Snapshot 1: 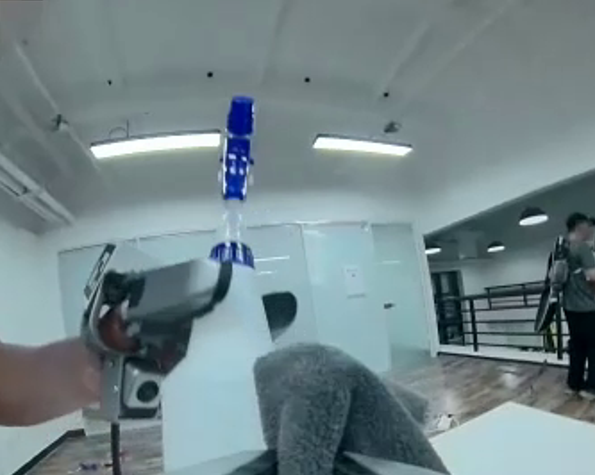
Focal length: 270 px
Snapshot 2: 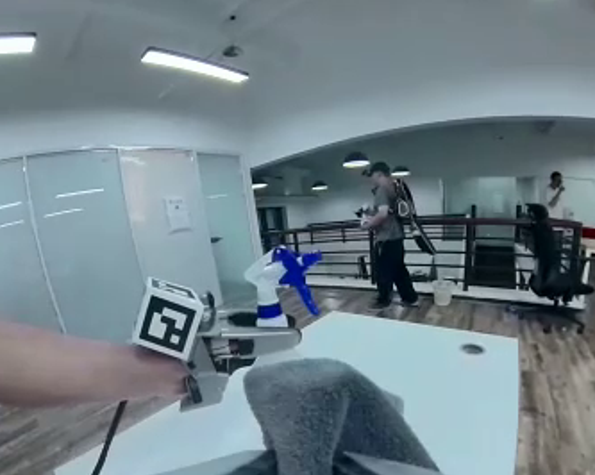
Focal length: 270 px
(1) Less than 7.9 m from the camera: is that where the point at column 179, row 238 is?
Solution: Yes
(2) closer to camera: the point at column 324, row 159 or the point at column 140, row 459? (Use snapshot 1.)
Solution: point at column 140, row 459
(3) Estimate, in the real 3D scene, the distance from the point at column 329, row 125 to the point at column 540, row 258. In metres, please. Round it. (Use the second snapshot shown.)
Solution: 3.0
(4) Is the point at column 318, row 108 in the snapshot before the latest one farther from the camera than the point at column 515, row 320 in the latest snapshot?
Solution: Yes
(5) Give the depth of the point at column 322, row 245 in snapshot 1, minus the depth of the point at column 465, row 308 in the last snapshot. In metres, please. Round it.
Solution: 1.3
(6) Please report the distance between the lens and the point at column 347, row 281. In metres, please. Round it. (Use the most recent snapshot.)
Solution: 4.2
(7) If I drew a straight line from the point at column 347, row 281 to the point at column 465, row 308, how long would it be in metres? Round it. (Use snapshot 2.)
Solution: 1.9
